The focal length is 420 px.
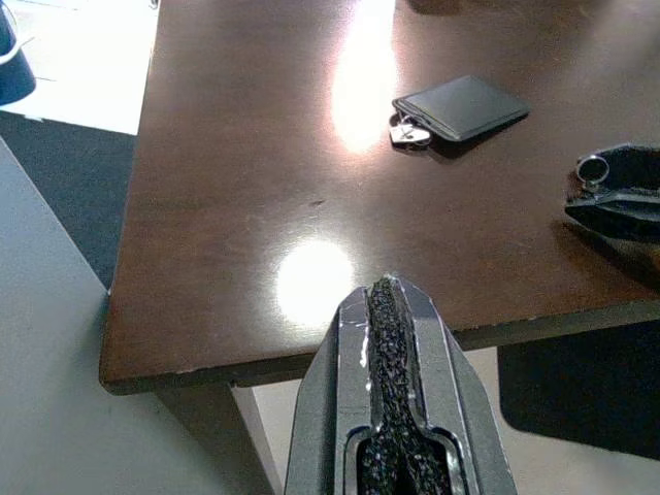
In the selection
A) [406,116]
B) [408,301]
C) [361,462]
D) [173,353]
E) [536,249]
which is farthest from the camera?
[406,116]

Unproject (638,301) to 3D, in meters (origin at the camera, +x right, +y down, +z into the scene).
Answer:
(0.172, 0.032, 0.234)

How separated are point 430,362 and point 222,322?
0.531 feet

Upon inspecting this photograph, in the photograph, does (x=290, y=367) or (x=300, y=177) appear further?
(x=300, y=177)

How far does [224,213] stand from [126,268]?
0.065 m

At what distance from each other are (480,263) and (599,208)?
0.077 meters

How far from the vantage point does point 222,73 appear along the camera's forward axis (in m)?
0.369

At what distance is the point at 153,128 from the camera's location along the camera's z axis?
1.023ft

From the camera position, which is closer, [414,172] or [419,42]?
[414,172]

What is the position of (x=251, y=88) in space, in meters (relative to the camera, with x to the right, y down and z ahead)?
(-0.071, -0.135, 0.357)

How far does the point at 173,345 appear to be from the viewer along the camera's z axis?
0.206 meters

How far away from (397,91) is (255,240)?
20.1 cm

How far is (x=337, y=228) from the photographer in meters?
0.262

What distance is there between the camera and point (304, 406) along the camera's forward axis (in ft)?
0.234

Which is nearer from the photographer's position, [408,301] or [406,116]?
[408,301]

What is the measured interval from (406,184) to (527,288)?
104 mm

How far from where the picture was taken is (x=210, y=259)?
24.1cm

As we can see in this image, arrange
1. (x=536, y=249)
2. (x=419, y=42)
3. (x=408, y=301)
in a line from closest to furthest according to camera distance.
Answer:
1. (x=408, y=301)
2. (x=536, y=249)
3. (x=419, y=42)

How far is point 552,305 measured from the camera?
0.756ft

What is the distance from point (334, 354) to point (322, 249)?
6.77 inches

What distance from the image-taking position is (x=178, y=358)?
20.2 cm

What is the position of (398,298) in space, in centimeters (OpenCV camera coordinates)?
(1.4, 1.2, 9.1)

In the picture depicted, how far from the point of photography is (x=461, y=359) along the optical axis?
0.250 feet
